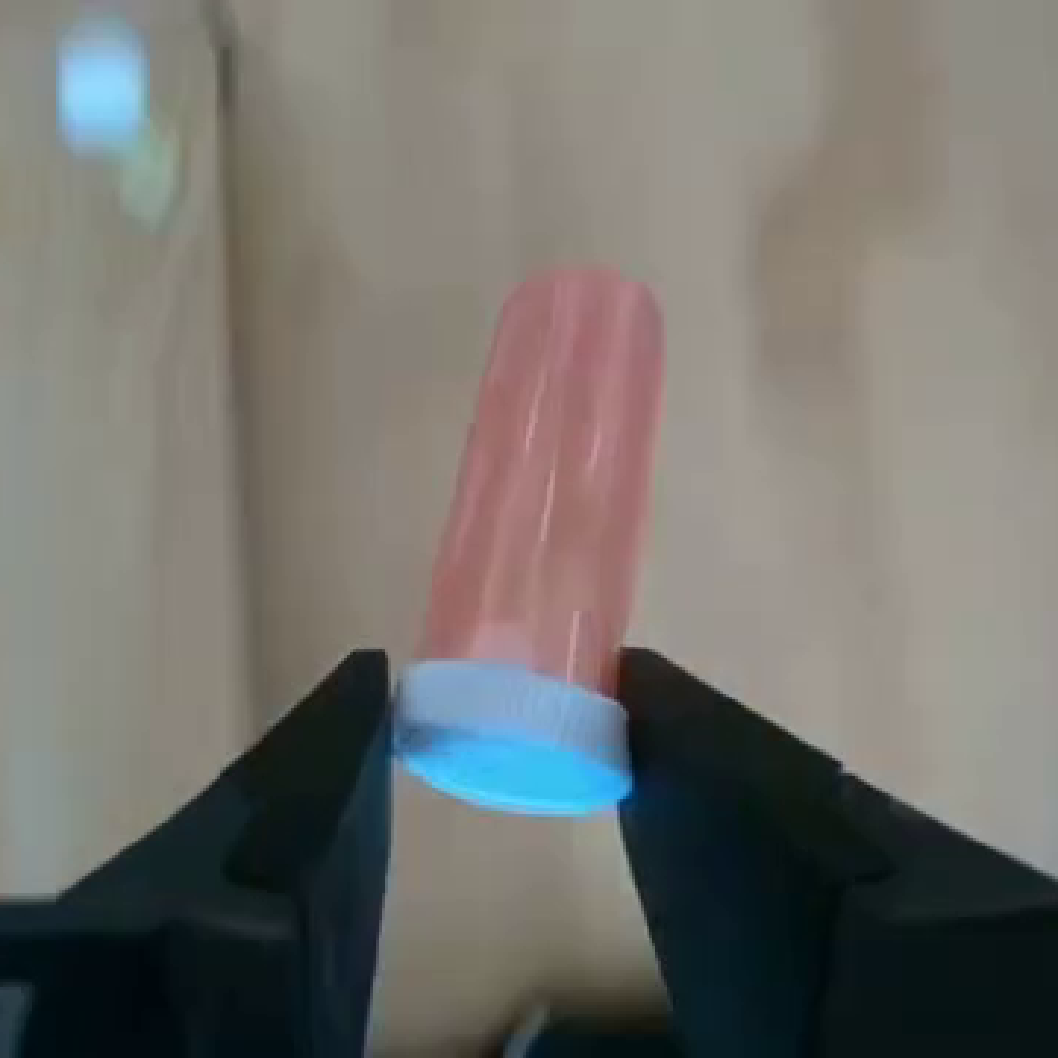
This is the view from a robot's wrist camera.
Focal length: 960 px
<question>How about the small translucent orange-pink bottle located at (512, 721), does it exceed 5 centimetres across?</question>
<answer>No</answer>
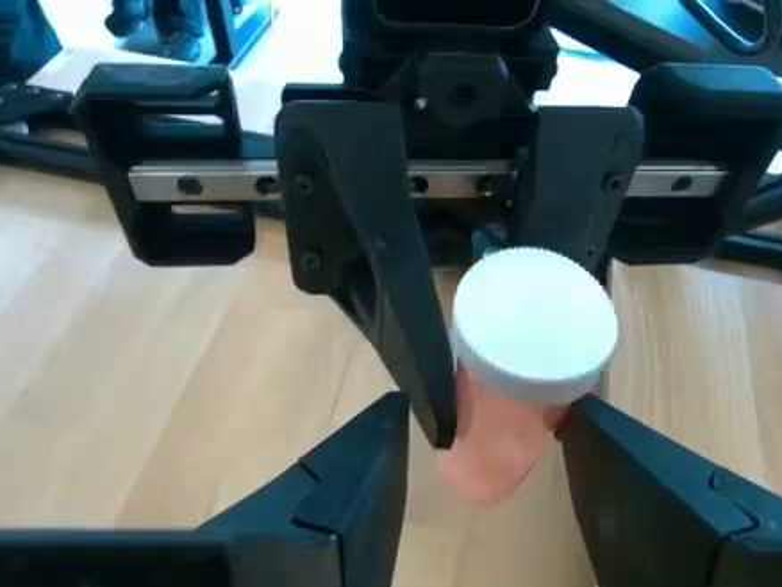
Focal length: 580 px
<question>How about the white cap located at (532, 309), does it exceed 1 centimetre across?</question>
<answer>Yes</answer>
